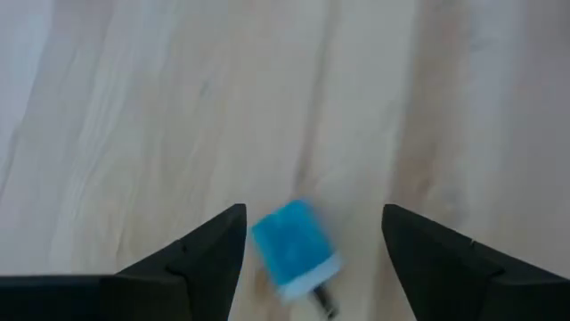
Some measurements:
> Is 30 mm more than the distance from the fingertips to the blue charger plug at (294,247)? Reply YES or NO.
YES
